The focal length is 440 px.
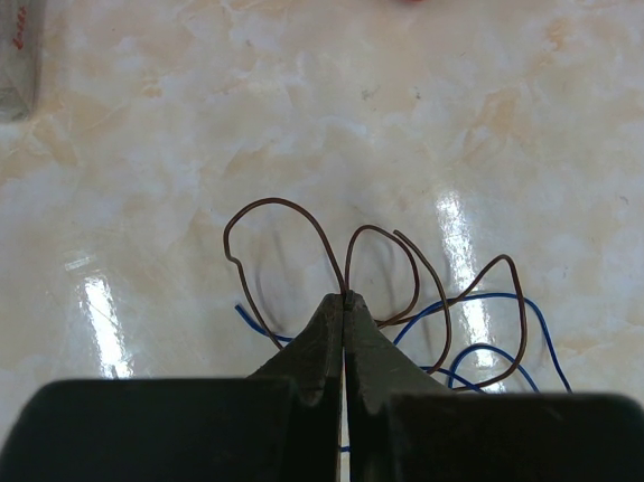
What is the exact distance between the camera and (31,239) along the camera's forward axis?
0.182 meters

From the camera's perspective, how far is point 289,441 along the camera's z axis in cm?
4.1

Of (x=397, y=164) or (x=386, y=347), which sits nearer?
(x=386, y=347)

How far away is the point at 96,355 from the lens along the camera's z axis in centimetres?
18.2

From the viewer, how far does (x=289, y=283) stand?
0.188 metres

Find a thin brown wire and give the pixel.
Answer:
(271, 200)

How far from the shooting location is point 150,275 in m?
0.184

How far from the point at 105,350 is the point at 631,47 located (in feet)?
0.896

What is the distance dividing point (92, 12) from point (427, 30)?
14.2 cm

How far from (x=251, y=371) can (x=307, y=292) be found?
0.135ft

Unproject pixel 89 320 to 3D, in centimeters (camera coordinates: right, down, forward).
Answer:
(-9.6, 3.3, 18.2)

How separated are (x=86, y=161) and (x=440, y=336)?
16.7 centimetres

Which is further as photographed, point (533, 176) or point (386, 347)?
point (533, 176)

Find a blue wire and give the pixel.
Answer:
[493,296]

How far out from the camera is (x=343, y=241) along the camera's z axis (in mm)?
190

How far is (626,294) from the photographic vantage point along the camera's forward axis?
0.198 meters

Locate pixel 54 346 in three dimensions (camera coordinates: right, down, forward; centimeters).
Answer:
(-10.9, 4.3, 18.1)

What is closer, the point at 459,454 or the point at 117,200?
the point at 459,454

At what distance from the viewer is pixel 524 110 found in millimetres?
196
